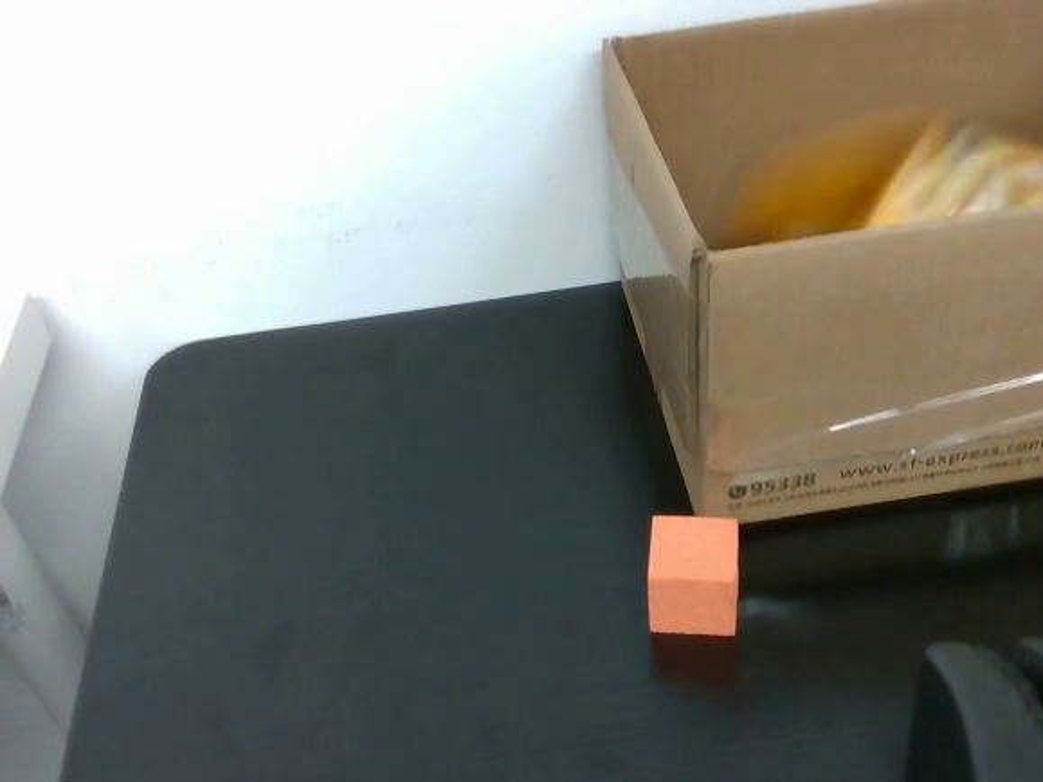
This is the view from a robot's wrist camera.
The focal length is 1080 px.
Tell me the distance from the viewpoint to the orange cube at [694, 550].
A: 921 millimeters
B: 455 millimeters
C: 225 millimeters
B
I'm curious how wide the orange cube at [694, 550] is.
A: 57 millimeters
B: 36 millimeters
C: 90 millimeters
B
